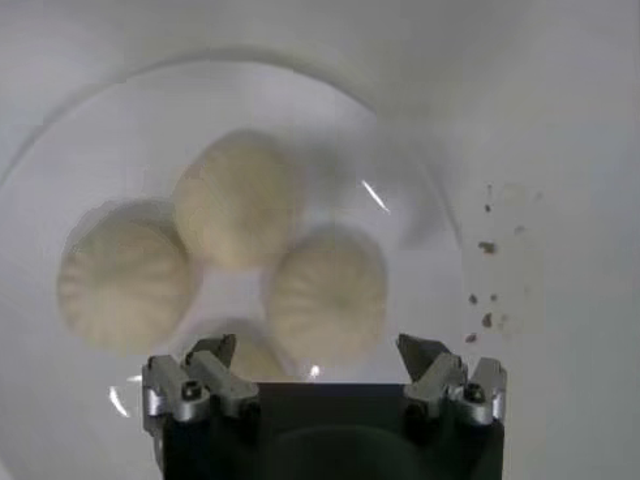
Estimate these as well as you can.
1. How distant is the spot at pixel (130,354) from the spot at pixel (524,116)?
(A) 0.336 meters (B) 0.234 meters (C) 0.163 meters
(A)
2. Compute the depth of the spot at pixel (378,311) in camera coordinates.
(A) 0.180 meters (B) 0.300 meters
(B)
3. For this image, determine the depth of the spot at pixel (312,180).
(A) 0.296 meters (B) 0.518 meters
(A)
